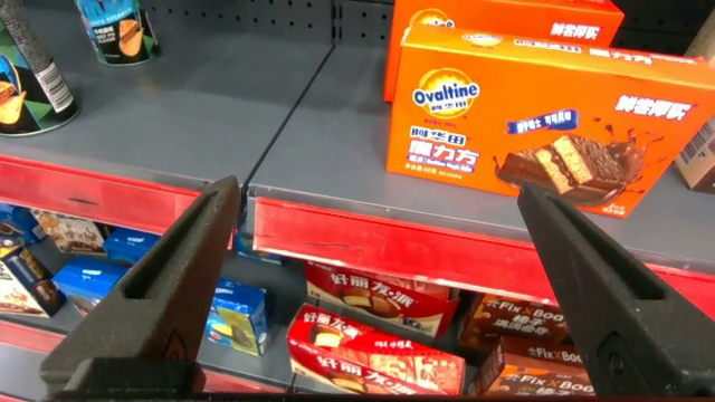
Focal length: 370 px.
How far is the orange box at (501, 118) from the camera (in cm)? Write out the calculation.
Actual size: about 17.7 cm
Edge pixels: (394, 105), (687, 141)
Apparent size = sqrt((687 - 394)^2 + (141 - 105)^2) = 295 px
Distance = focal length * actual size / apparent size = 370 * 17.7 / 295 = 22.2 cm
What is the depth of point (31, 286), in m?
0.599
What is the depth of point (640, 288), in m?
0.080
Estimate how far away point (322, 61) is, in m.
0.440
